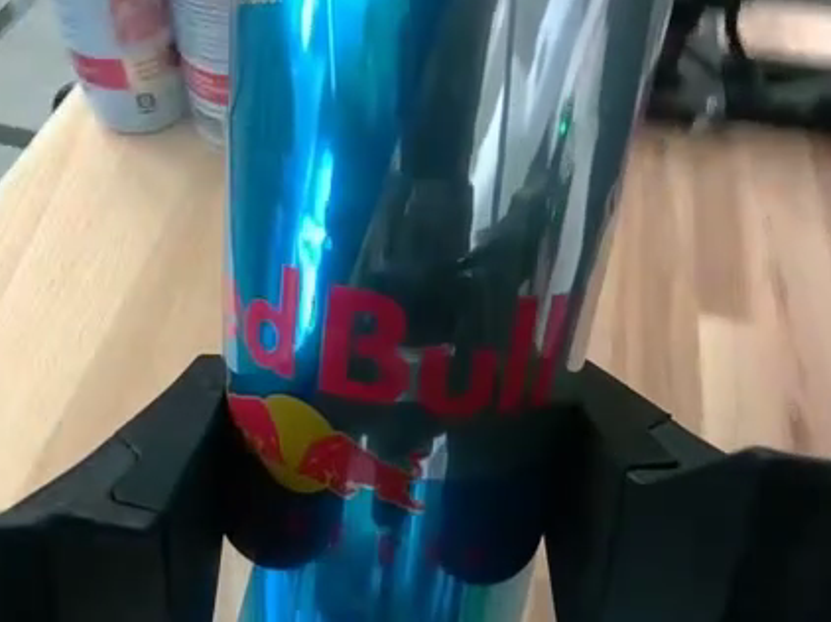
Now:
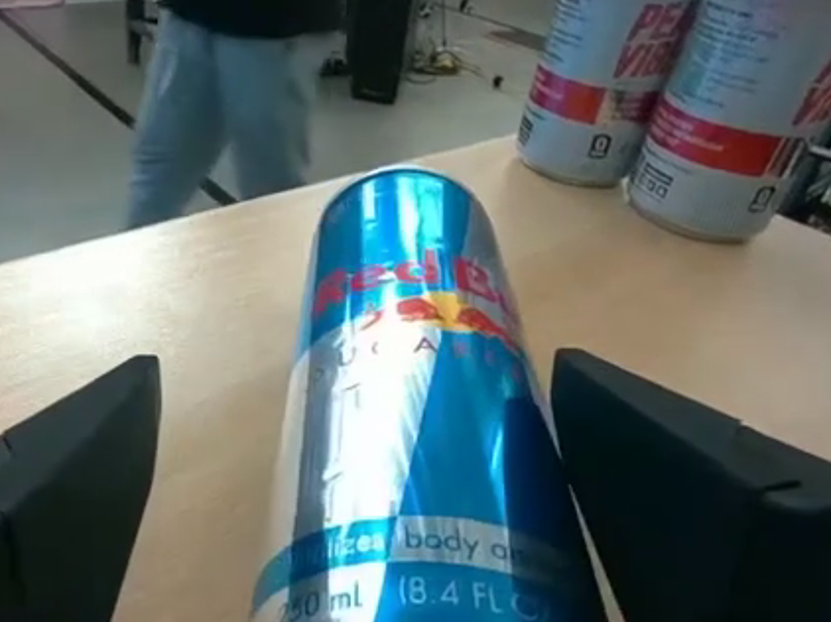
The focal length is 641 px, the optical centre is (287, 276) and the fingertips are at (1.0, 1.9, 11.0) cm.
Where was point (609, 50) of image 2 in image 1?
[104, 26]
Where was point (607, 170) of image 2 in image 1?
[164, 116]
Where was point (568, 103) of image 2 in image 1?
[103, 75]
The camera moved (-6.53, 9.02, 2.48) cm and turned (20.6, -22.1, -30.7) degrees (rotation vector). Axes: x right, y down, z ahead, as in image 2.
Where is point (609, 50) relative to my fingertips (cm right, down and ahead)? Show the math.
Same point in image 1: (104, 26)
Lens distortion: small
Corrected for the turn = (104, 26) rotated by (-20.6, 22.1, 30.7) degrees = (434, 272)
Shift in y = 272 - 50 = 222 px
Pixels from centre = 272 - 276 = -4 px
Depth = (focal length * move down - pixels from centre * move ahead) / shift = (641 * 9.02 - (-4) * 2.48) / 222 = (5781.82 - (-9.92)) / 222 = 5791.74 / 222 = 26.1 cm
Right of the camera ≈ 13.3 cm
Down from the camera ≈ -9.3 cm
From the fingertips = (right, down, depth) - fingertips = (13.3, -9.3, 26.1) - (1.0, 1.9, 11.0) = (12.3, -11.2, 15.1) cm
Is that point where the fingertips would close? no
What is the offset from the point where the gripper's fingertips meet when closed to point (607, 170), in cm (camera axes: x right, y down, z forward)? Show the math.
Same point in image 1: (164, 116)
Lens distortion: small
Corrected for the turn = (164, 116) rotated by (-20.6, 22.1, 30.7) degrees = (442, 368)
Shift in y = 368 - 170 = 198 px
Pixels from centre = 368 - 276 = 92 px
Depth = (focal length * move down - pixels from centre * move ahead) / shift = (641 * 9.02 - 92 * 2.48) / 198 = (5781.82 - 228.16) / 198 = 5553.66 / 198 = 28.0 cm
Right of the camera = (x - centre x) * depth / focal length = (607 - 287) * 28.0 / 641 = 14.0 cm
Down from the camera = (y - centre y) * depth / focal length = (170 - 276) * 28.0 / 641 = -4.6 cm
From the fingertips = (right, down, depth) - fingertips = (14.0, -4.6, 28.0) - (1.0, 1.9, 11.0) = (13.0, -6.5, 17.0) cm
Is that point where the fingertips would close? no
